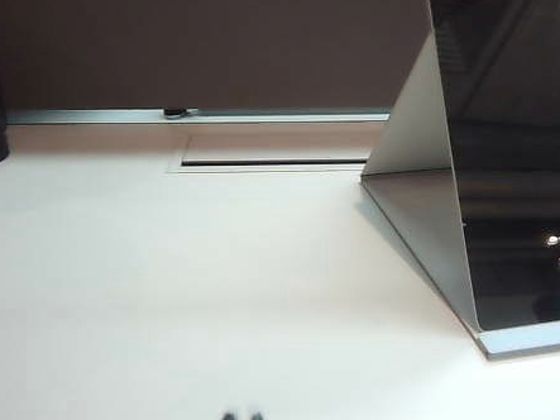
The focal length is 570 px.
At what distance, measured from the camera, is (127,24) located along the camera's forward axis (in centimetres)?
64.8

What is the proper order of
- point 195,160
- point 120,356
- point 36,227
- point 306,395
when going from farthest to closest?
1. point 195,160
2. point 36,227
3. point 120,356
4. point 306,395

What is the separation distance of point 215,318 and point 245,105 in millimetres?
378

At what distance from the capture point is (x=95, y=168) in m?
0.598

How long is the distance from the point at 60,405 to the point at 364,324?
0.603 ft

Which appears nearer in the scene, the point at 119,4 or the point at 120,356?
the point at 120,356

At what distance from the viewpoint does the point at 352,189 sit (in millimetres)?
548

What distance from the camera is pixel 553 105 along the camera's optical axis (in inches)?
15.28

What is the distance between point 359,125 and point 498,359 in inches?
16.41

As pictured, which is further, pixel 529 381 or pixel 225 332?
pixel 225 332

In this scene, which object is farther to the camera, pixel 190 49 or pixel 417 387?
pixel 190 49

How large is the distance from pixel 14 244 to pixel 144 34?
0.300m

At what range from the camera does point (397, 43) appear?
660mm

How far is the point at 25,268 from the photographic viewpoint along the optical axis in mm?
433

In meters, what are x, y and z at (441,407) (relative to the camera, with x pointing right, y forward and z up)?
(0.087, 0.306, -0.106)

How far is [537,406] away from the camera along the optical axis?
30.5 cm

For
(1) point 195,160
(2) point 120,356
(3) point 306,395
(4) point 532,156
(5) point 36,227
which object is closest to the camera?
(3) point 306,395

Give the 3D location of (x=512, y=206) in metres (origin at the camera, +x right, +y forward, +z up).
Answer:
(0.154, 0.377, 0.002)

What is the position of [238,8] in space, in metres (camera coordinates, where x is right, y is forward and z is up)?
(-0.046, 0.639, 0.224)

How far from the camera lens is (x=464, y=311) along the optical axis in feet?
1.225

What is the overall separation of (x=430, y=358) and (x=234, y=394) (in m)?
0.117

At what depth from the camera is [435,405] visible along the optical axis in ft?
1.011

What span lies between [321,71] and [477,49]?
1.029 ft
